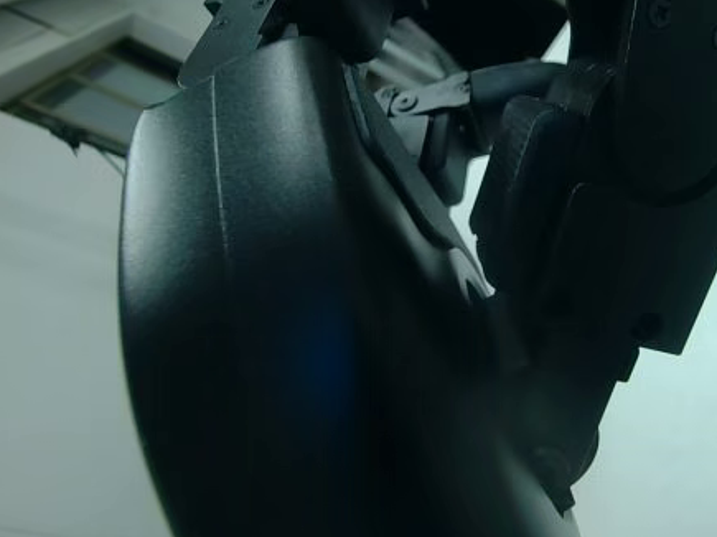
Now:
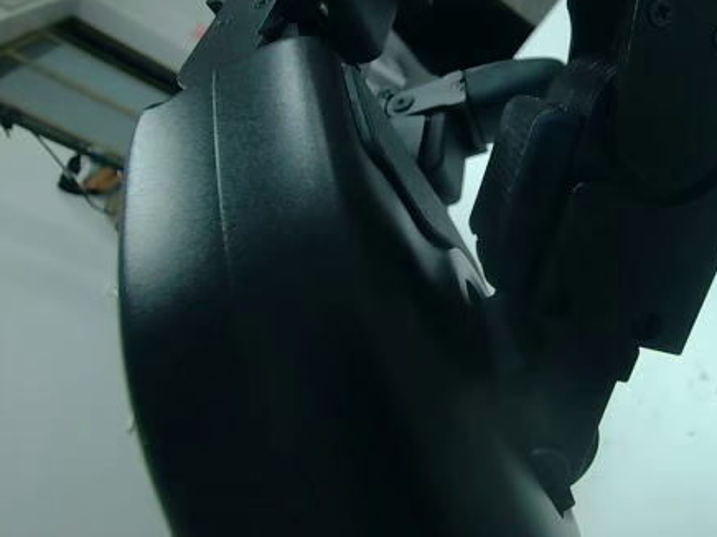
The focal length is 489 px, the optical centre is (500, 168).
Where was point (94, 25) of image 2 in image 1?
[148, 43]
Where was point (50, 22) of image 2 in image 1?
[107, 44]
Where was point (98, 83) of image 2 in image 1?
[156, 98]
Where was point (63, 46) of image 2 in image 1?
[121, 66]
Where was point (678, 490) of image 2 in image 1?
out of view
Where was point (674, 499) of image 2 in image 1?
out of view
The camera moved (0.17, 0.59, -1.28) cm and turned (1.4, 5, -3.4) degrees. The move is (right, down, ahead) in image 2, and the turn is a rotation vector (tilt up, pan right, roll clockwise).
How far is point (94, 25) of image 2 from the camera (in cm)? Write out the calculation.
Match in image 1: (148, 43)
Lens distortion: small
With the camera's turn undone = (148, 43) rotated by (-1.4, -5, 3.4) degrees = (90, 24)
Disparity in x = 90 - 94 = -4 px, too small to triangulate
Depth by eye ≈ 308.1 cm
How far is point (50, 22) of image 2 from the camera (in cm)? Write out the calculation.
Match in image 1: (107, 44)
Lens distortion: small
With the camera's turn undone = (107, 44) rotated by (-1.4, -5, 3.4) degrees = (43, 21)
Disparity in x = 43 - 50 = -7 px, too small to triangulate
Depth by eye ≈ 287.7 cm
